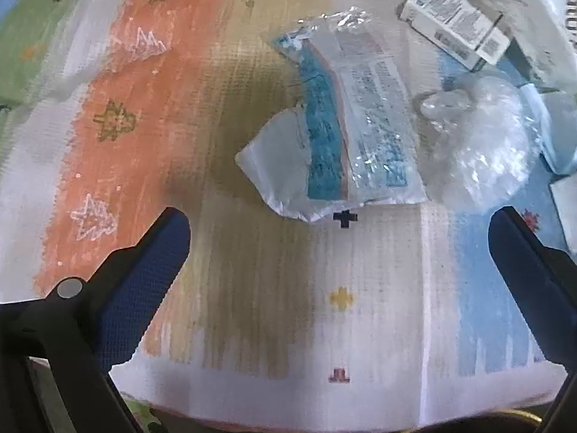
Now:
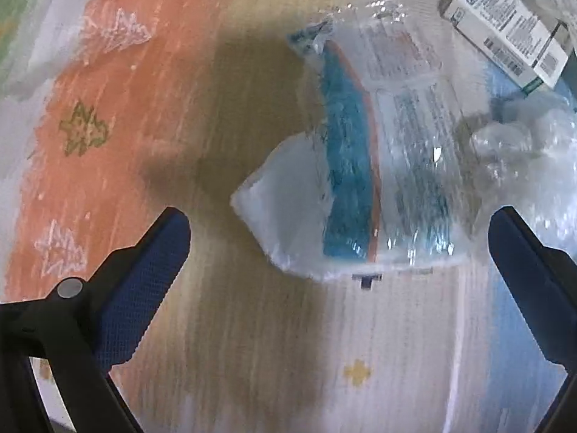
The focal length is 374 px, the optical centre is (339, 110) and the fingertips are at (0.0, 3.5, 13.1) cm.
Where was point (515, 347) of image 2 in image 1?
[481, 282]
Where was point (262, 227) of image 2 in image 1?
[260, 179]
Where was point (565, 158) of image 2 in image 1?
[496, 109]
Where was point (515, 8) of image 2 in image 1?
[460, 6]
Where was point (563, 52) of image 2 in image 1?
[505, 37]
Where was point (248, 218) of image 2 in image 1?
[249, 172]
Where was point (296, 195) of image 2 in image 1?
[285, 152]
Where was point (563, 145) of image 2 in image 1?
[495, 101]
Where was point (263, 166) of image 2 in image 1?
[259, 134]
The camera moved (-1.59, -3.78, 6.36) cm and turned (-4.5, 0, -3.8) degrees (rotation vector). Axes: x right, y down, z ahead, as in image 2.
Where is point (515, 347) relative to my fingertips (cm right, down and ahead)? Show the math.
In image 1: (481, 282)
Lens distortion: too large to triangulate
Depth by eye ~ 17.9 cm
Right of the camera ~ 10.9 cm
Down from the camera ~ 14.8 cm
Offset = (right, down, depth) - fingertips = (10.9, 14.8, 17.9) - (0.0, 3.5, 13.1) = (10.9, 11.3, 4.8) cm
Between the fingers? no
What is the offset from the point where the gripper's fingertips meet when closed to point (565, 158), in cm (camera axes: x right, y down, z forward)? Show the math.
In image 1: (496, 109)
Lens distortion: too large to triangulate
Depth by eye ~ 17.7 cm
Right of the camera ~ 12.4 cm
Down from the camera ~ 2.6 cm
Offset = (right, down, depth) - fingertips = (12.4, 2.6, 17.7) - (0.0, 3.5, 13.1) = (12.4, -0.9, 4.6) cm
Between the fingers? no
